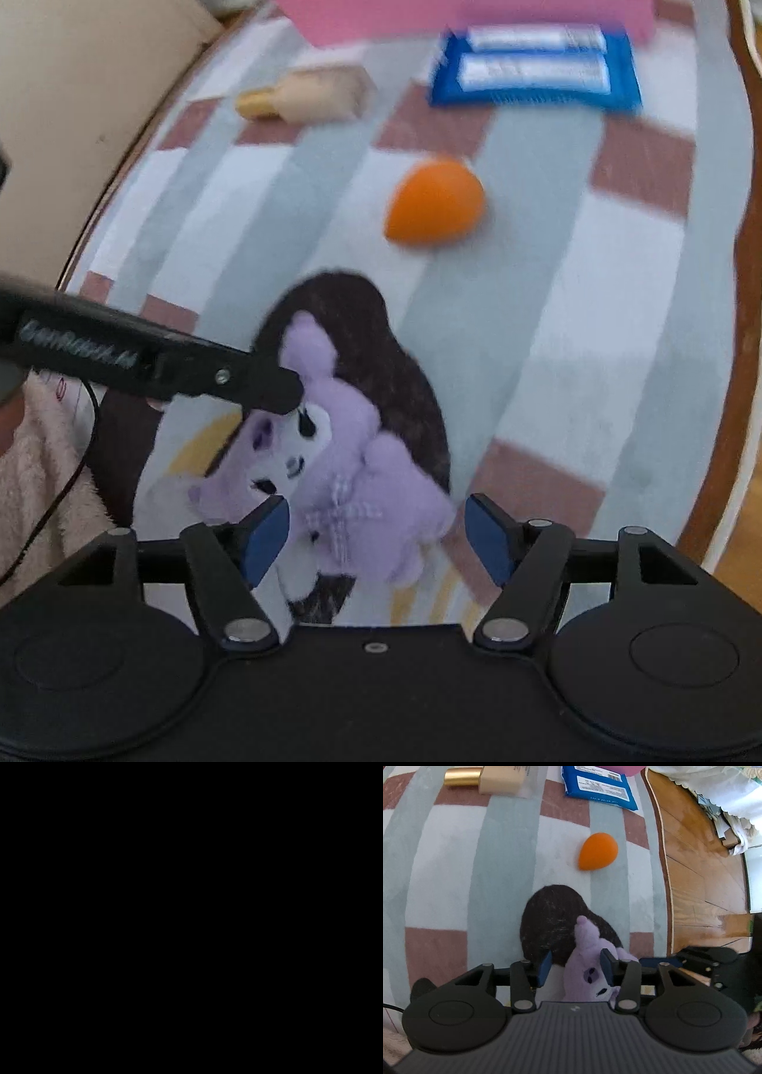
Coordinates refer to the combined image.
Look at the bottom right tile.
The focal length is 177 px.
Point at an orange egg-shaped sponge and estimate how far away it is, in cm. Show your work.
Location: (597, 851)
Edge pixels: (579, 851), (618, 851)
Size in pixels = 618 - 579 = 39 px
Real size ≈ 4.1 cm
Distance from the camera = focal length · real size / size in pixels = 177 · 4.1 / 39 = 18.6 cm
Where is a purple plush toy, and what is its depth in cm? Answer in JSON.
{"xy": [591, 955], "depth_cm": 14.3}
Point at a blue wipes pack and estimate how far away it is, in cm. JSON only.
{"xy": [598, 787], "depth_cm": 20.0}
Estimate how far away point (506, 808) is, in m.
0.158
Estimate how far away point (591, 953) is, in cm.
14.4
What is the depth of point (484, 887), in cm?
14.6
